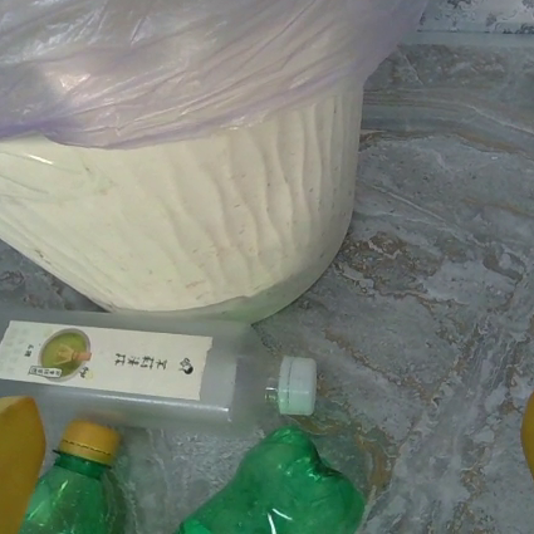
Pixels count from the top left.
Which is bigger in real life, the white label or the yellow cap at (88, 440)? white label
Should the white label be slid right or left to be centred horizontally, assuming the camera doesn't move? right
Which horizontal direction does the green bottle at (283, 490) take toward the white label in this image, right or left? left
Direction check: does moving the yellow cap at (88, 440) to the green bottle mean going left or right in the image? right
